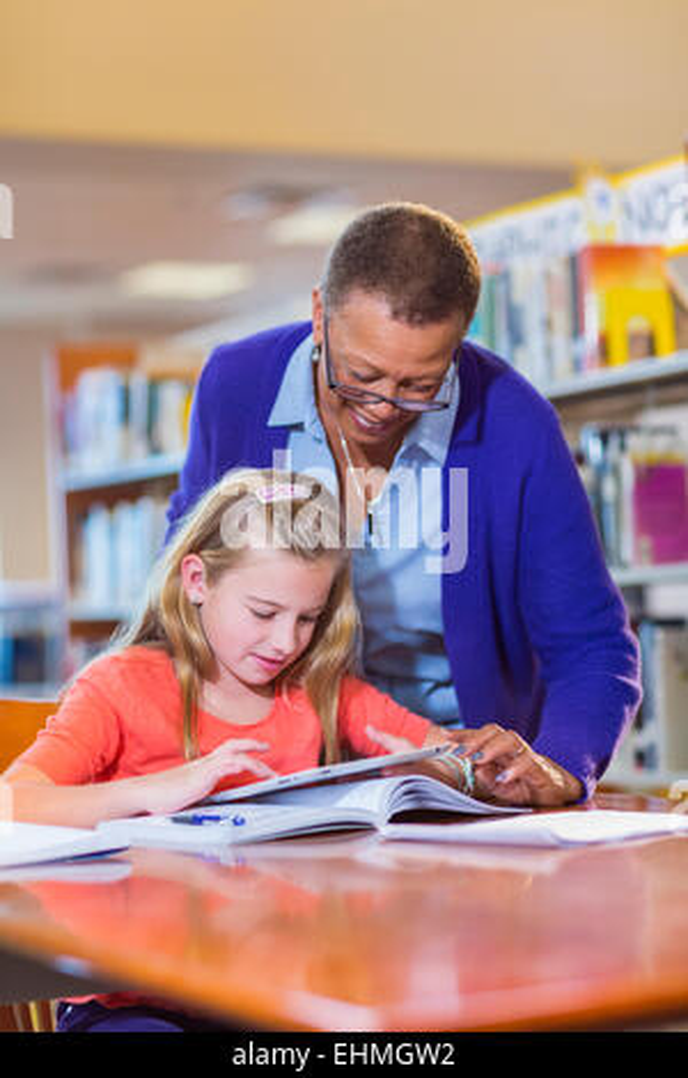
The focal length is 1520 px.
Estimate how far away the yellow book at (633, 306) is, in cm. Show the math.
Edges: (620, 245), (620, 366)
Real size ~ 25.9 cm
Size in the image = 366 - 245 = 121 px
Depth = focal length * real size / size in the image = 1520 * 25.9 / 121 = 325.4 cm
